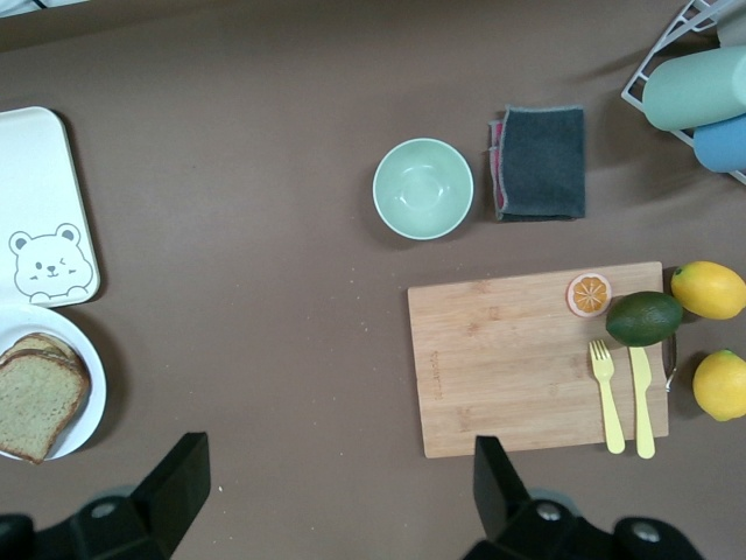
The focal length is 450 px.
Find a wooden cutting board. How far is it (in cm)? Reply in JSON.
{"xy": [532, 355], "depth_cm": 59.7}
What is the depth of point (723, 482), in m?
0.614
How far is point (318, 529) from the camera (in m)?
0.656
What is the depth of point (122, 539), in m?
0.095
